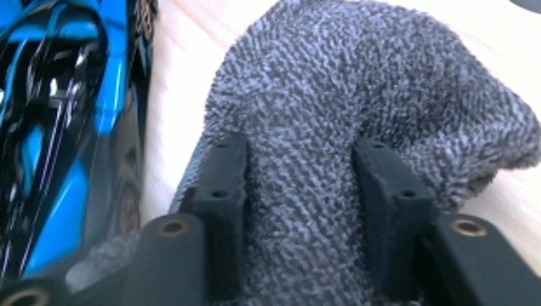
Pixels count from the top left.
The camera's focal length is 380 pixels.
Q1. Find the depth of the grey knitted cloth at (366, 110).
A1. 104 mm.

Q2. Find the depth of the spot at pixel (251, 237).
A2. 87 mm.

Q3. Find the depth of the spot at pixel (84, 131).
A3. 115 mm.

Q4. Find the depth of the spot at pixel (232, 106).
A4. 107 mm.

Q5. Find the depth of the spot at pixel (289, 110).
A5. 98 mm.

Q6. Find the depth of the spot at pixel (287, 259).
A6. 83 mm.

